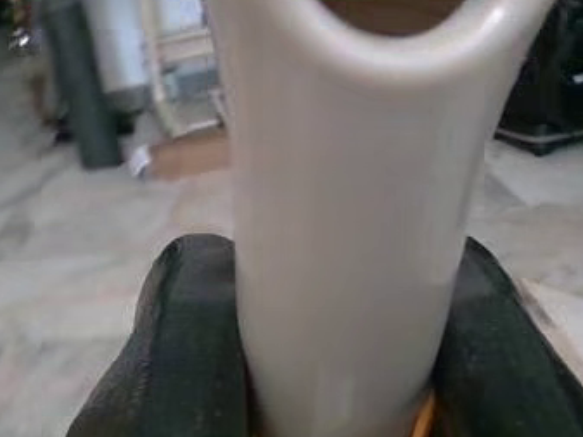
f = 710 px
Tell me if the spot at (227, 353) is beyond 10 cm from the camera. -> No
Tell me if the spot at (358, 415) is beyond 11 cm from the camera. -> No
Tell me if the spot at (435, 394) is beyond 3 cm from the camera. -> Yes
